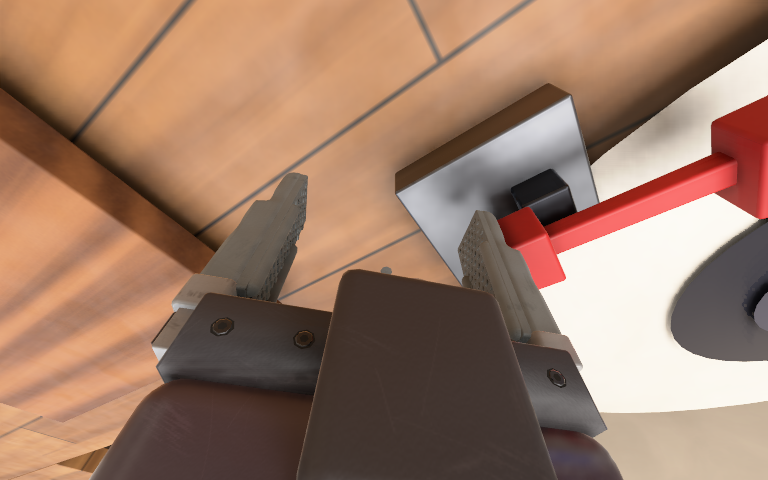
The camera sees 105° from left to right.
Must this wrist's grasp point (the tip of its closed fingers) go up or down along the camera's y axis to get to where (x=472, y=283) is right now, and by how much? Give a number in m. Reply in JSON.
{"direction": "down", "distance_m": 0.034}

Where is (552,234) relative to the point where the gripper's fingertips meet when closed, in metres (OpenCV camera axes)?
(0.080, 0.011, -0.013)

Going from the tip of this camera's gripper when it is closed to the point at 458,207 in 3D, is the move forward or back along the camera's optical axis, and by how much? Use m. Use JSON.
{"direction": "forward", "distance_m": 0.023}

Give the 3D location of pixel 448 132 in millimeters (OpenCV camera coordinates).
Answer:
(39, -65, 181)

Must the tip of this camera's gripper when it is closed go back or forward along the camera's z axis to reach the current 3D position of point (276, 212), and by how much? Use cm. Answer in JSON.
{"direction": "back", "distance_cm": 4.2}

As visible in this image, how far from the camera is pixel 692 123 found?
0.491 feet

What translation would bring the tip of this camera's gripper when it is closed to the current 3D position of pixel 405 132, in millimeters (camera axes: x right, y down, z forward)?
(11, -52, 24)

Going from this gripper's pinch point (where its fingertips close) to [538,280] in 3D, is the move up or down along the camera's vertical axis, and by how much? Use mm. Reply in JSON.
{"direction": "down", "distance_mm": 34}

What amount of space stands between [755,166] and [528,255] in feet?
0.277

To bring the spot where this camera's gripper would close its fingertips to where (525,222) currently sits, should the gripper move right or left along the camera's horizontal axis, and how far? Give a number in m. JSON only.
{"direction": "right", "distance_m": 0.067}

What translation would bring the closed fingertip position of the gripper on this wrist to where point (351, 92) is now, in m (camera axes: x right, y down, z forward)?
(-0.021, -0.070, 0.011)

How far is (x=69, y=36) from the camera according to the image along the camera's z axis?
0.510 feet

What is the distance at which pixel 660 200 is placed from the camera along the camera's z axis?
130 millimetres

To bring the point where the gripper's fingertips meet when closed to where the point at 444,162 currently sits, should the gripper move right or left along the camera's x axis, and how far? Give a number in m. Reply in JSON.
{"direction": "right", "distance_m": 0.031}

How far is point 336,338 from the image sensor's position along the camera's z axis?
4.4 centimetres

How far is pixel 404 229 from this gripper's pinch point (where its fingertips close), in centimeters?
7.1

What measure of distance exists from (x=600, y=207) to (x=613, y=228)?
0.012m

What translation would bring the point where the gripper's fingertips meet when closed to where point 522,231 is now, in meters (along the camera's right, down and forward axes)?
(0.064, 0.009, -0.015)

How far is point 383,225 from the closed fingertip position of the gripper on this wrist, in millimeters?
67
